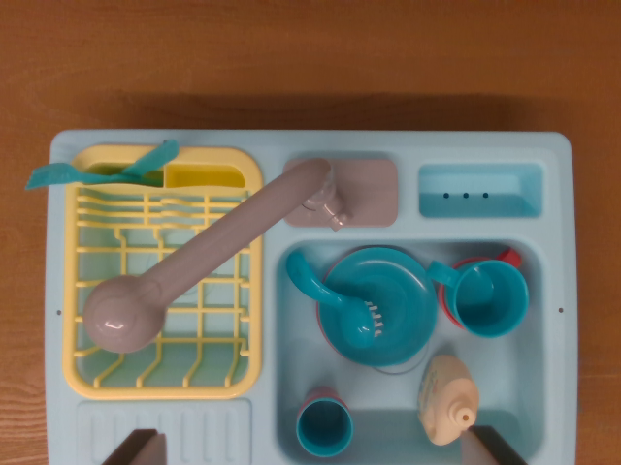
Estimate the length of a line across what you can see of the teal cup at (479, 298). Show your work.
True size ≈ 6.0 cm
Edges: (446, 299), (528, 298)
Size in pixels = √((528 - 446)² + (299 - 298)²) = 82 px
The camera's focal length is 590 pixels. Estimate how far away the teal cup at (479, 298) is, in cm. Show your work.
Distance from the camera = focal length × true size / size in pixels = 590 × 6.0 / 82 = 43.2 cm
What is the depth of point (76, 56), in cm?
54.8
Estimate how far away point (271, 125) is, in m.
0.55
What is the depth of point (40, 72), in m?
0.55
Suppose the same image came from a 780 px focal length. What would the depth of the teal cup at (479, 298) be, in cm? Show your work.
Distance from the camera = focal length × true size / size in pixels = 780 × 6.0 / 82 = 57.1 cm
